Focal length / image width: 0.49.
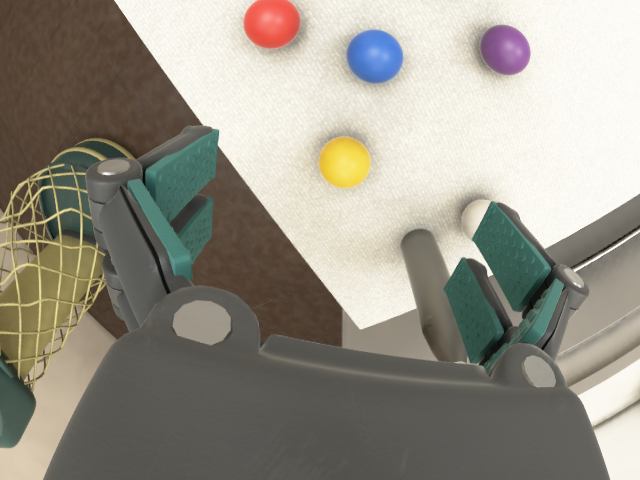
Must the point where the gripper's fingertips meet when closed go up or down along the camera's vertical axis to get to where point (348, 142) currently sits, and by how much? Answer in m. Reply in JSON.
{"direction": "up", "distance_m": 0.050}

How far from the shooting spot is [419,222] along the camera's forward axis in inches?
9.41

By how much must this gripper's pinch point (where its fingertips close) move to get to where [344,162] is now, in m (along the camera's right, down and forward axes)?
(0.003, -0.037, 0.056)

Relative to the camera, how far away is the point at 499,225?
11.0cm

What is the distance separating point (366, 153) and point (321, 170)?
3.0 cm

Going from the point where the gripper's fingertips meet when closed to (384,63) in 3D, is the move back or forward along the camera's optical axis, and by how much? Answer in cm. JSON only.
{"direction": "forward", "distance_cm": 2.2}

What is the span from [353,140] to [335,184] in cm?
3.0

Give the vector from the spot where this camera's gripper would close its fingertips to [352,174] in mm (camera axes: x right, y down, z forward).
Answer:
(8, -30, 59)

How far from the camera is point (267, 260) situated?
1.328 metres

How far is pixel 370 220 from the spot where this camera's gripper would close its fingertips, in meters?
0.116

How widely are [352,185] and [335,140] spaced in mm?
30

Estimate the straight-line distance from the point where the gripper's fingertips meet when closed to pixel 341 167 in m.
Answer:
0.066

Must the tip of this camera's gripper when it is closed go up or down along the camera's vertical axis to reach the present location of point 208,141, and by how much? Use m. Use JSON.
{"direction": "up", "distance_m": 0.026}

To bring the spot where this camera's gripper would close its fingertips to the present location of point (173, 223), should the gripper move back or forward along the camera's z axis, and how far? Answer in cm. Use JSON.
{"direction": "back", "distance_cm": 2.4}

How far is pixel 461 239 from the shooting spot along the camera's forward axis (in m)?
0.245

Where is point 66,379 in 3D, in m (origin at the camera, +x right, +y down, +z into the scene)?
(-1.521, 0.837, 1.332)

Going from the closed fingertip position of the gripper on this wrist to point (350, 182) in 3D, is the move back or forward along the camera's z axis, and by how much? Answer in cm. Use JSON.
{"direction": "forward", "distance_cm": 6.4}

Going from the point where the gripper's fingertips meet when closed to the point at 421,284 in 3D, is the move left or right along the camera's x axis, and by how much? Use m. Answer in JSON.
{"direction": "right", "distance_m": 0.054}

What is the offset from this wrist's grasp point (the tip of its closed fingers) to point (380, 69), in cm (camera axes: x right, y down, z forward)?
(2.2, -8.4, 2.5)

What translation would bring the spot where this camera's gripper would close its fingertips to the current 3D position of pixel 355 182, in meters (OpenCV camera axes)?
(0.011, -0.027, 0.065)
